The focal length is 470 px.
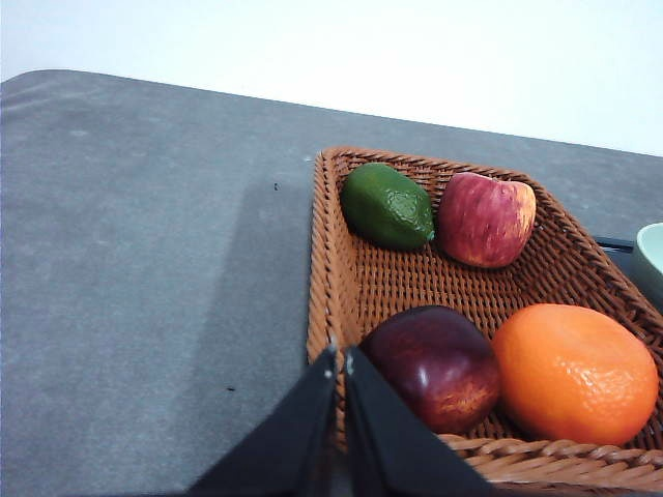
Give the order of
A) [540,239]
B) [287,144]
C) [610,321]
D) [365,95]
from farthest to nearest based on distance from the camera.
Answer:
[365,95], [287,144], [540,239], [610,321]

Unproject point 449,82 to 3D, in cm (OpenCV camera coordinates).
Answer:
(15.2, -24.2, 69.1)

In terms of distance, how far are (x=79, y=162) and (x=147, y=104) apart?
19.0cm

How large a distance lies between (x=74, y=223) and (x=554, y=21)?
643 mm

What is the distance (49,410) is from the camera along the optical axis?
227mm

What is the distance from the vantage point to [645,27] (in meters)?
0.656

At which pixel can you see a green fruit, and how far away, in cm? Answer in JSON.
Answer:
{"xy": [387, 207], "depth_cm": 34.9}

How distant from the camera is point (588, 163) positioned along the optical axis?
686mm

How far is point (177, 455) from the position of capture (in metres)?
0.219

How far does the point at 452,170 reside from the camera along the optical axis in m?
0.409

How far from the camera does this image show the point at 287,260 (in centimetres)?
36.2

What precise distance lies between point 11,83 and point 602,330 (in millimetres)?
690

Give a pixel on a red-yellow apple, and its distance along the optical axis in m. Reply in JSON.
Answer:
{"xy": [487, 220], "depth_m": 0.334}

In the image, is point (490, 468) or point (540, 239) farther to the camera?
point (540, 239)

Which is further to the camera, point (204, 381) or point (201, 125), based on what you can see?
point (201, 125)

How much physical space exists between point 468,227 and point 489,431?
0.148 m

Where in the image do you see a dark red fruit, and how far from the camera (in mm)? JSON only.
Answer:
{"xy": [434, 364], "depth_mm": 200}

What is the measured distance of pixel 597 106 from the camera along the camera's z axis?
719 millimetres

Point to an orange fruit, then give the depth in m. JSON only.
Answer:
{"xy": [575, 371], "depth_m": 0.210}

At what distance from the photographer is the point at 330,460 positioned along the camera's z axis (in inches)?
4.10

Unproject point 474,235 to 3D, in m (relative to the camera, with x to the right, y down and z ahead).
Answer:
(0.094, -0.009, 0.341)
